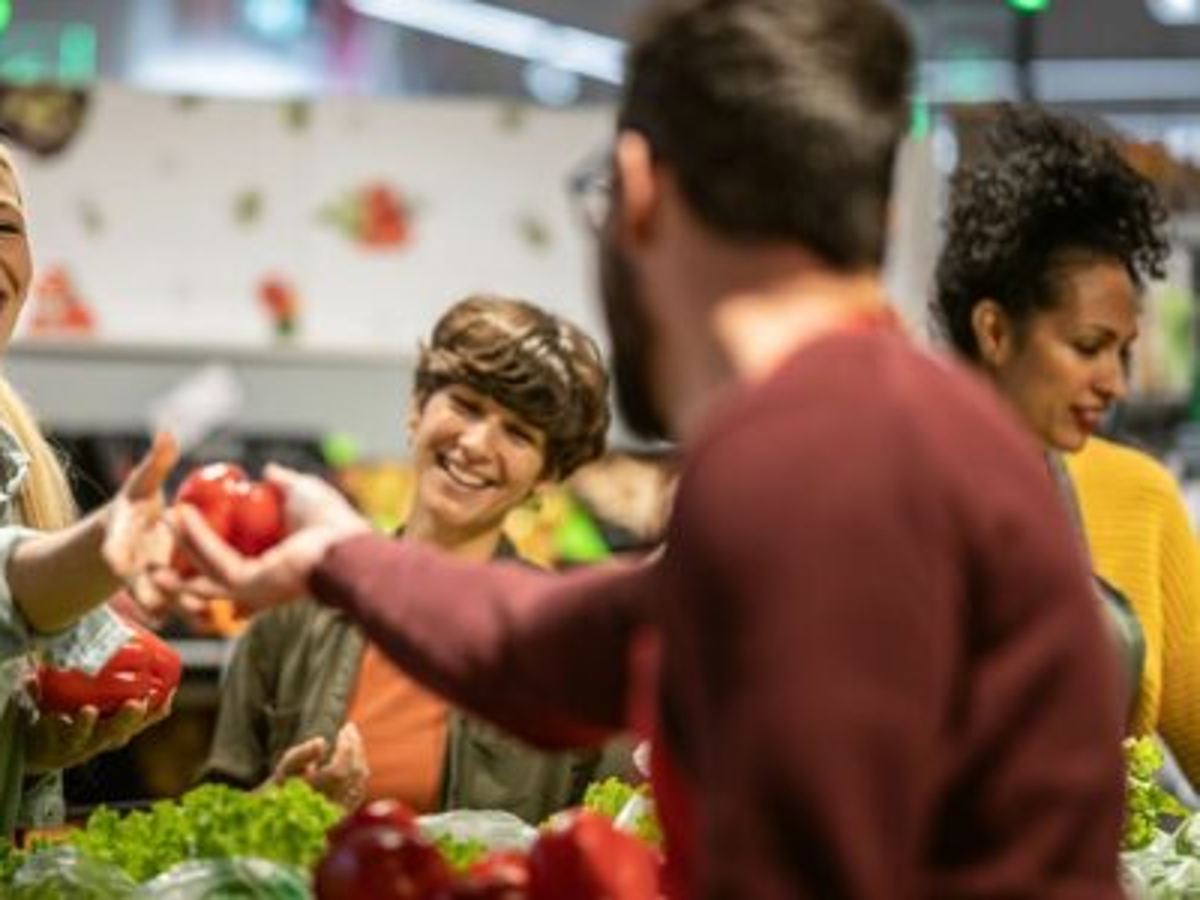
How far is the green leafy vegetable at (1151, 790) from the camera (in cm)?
324.2
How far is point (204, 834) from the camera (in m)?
2.715
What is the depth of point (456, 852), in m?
2.756
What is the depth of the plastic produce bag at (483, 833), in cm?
294.7
